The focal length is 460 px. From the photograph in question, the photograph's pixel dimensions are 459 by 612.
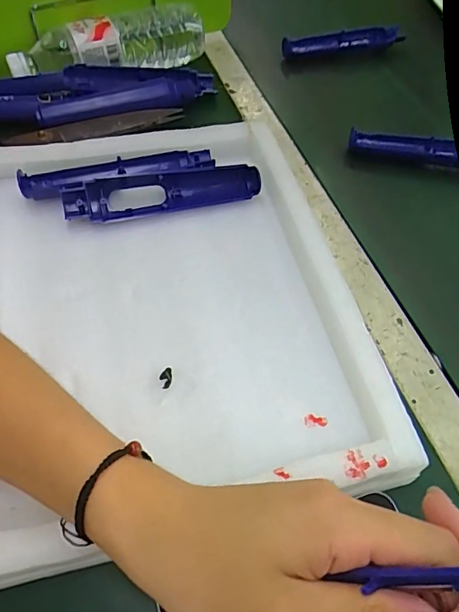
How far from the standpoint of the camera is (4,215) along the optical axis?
0.411 meters

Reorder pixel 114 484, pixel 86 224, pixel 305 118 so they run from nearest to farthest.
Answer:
pixel 114 484 < pixel 86 224 < pixel 305 118

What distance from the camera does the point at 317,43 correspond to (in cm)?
63.1

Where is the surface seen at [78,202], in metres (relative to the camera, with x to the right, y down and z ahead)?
(-0.130, -0.089, 0.398)

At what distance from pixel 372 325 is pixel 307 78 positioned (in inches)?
16.47

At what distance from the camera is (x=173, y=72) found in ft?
1.784

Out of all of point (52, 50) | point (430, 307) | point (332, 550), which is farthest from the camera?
point (430, 307)

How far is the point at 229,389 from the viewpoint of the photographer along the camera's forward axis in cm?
33.2

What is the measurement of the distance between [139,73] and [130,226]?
0.747ft

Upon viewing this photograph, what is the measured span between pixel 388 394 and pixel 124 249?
240mm

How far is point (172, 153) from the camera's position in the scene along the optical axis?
444 millimetres

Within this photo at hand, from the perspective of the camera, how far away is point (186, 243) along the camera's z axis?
39.9cm

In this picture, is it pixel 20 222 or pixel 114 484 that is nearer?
pixel 114 484

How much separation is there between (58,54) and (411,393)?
0.515 meters

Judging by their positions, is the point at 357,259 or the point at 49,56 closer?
the point at 357,259

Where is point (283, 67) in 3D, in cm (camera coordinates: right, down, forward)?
(7.2, -32.1, 62.4)

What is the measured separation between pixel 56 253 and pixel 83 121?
7.44 inches

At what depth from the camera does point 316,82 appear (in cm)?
65.5

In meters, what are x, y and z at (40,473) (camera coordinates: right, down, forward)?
(-0.095, 0.084, 0.233)

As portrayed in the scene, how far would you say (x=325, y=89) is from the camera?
668 mm

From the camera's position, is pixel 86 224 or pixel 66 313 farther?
pixel 86 224

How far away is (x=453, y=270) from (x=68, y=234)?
0.453m

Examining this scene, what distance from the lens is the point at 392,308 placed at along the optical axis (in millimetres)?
399
